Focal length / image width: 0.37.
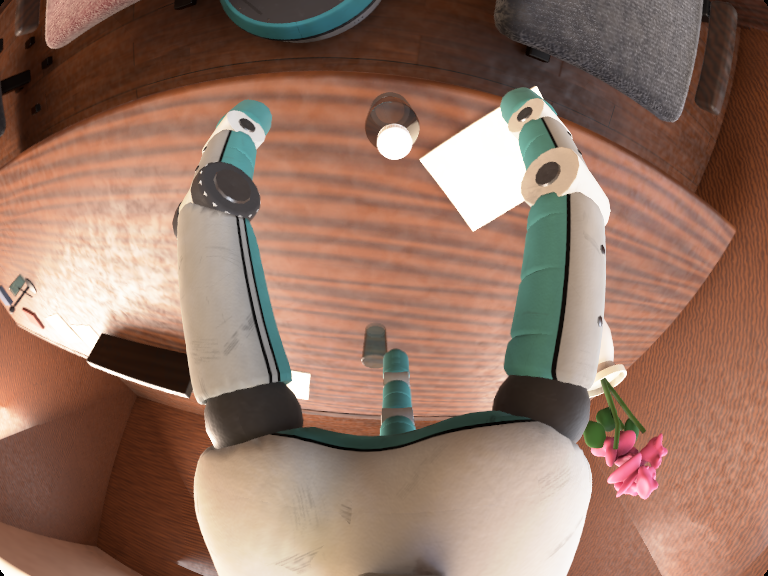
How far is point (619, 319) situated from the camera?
29.07 inches

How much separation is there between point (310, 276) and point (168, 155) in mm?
404

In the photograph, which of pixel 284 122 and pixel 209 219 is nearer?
pixel 209 219

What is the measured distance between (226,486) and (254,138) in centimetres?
8.9

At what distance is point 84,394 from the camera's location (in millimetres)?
2279

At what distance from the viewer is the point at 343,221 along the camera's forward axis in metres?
0.524

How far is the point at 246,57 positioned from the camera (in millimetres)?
825

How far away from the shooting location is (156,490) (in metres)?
2.541

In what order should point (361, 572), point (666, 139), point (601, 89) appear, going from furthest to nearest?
point (666, 139) → point (601, 89) → point (361, 572)

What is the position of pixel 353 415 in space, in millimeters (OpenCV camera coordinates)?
(-131, 549, 1150)

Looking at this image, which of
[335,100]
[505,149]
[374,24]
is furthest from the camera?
[374,24]

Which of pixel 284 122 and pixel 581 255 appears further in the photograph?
pixel 284 122

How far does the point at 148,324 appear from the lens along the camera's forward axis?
0.762 metres

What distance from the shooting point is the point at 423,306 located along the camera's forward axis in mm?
682

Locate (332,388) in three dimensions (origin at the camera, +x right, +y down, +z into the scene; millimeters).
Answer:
(-186, 362, 981)

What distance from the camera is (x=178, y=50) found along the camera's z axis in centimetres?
72.7

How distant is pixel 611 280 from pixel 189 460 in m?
5.045

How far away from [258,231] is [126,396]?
5.320m

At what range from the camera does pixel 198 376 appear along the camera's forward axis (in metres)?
0.040

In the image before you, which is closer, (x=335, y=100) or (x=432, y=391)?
(x=335, y=100)

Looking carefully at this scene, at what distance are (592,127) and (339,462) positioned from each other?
5.294ft

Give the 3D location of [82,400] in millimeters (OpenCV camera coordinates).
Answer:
(-4294, 1602, 2215)

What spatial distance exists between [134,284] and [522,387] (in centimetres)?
97.1
